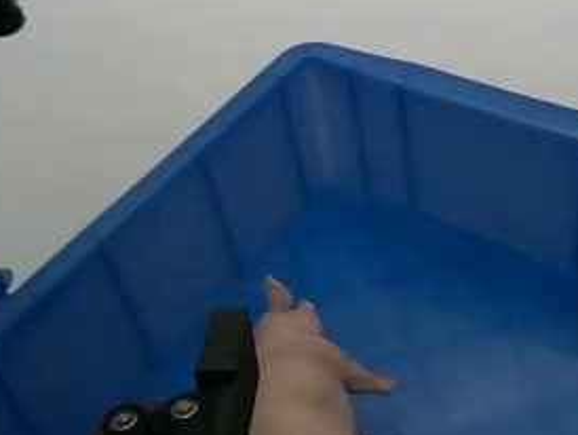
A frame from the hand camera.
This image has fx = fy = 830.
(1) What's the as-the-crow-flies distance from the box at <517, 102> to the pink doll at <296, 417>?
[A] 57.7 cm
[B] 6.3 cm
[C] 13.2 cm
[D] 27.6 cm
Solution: [C] 13.2 cm
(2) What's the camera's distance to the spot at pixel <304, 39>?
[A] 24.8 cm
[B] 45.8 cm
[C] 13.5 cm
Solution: [B] 45.8 cm
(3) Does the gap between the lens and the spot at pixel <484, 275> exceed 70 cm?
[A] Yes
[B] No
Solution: [B] No
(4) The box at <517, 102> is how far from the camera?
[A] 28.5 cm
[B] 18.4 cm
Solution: [A] 28.5 cm
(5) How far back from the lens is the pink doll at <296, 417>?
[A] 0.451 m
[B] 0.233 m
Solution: [B] 0.233 m
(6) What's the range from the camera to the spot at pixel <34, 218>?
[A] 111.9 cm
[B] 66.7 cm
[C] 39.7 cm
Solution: [C] 39.7 cm
